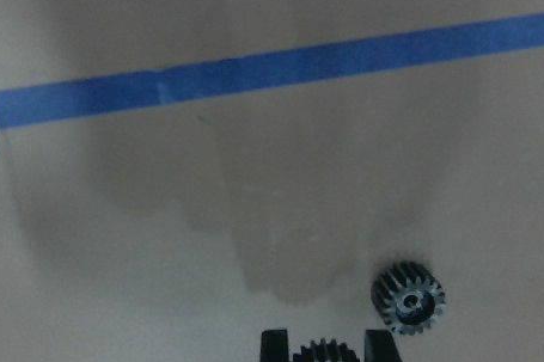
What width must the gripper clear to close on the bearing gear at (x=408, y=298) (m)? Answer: 0.022 meters
